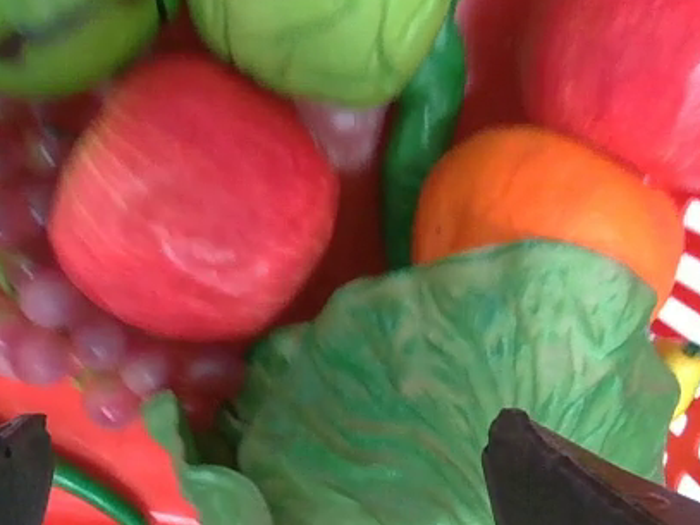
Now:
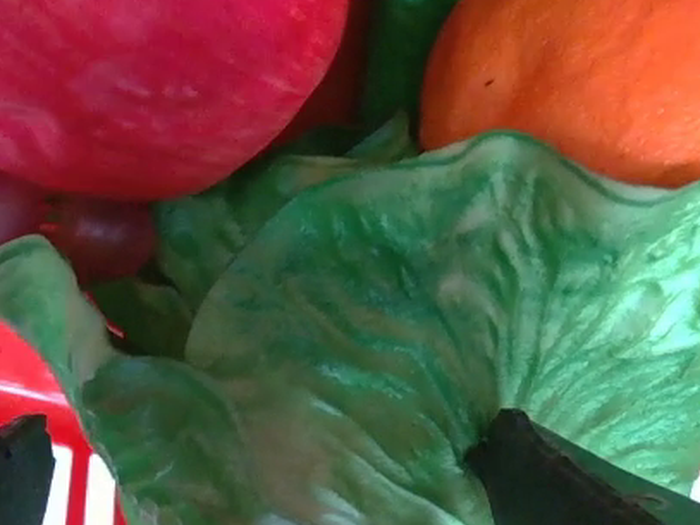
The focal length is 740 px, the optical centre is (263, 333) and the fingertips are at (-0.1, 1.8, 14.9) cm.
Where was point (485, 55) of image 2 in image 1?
[434, 217]
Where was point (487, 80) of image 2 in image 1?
[437, 231]
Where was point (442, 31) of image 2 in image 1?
[417, 210]
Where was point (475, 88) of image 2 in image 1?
[432, 238]
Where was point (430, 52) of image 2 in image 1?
[413, 224]
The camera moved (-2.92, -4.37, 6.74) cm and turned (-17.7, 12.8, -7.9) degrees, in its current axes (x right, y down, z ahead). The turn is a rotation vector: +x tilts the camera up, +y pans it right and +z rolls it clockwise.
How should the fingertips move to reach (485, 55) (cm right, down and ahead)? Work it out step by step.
In image 1: (434, 217)
Lens distortion: small
Without the rotation = (434, 217) rotated by (17.7, -12.8, 7.9) degrees = (305, -14)
Shift in x = 305 - 485 = -180 px
Pixels from centre = 305 - 263 = 42 px
Depth = (focal length * move right - pixels from centre * move ahead) / shift = (740 * (-2.92) - 42 * 6.74) / (-180) = (-2160.8 - 283.08) / (-180) = -2443.88 / (-180) = 13.6 cm
Right of the camera = (x - centre x) * depth / focal length = (485 - 263) * 13.6 / 740 = 4.1 cm
Down from the camera = (y - centre y) * depth / focal length = (55 - 333) * 13.6 / 740 = -5.1 cm
Offset = (right, down, depth) - fingertips = (4.1, -5.1, 13.6) - (-0.1, 1.8, 14.9) = (4.2, -6.9, -1.3) cm
Is that point where the fingertips would close? no
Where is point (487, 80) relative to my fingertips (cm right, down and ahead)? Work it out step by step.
In image 1: (437, 231)
Lens distortion: small
Without the rotation = (437, 231) rotated by (17.7, -12.8, 7.9) degrees = (305, 2)
Shift in x = 305 - 487 = -182 px
Pixels from centre = 305 - 263 = 42 px
Depth = (focal length * move right - pixels from centre * move ahead) / shift = (740 * (-2.92) - 42 * 6.74) / (-182) = (-2160.8 - 283.08) / (-182) = -2443.88 / (-182) = 13.4 cm
Right of the camera = (x - centre x) * depth / focal length = (487 - 263) * 13.4 / 740 = 4.1 cm
Down from the camera = (y - centre y) * depth / focal length = (80 - 333) * 13.4 / 740 = -4.6 cm
Offset = (right, down, depth) - fingertips = (4.1, -4.6, 13.4) - (-0.1, 1.8, 14.9) = (4.2, -6.4, -1.5) cm
Is that point where the fingertips would close? no
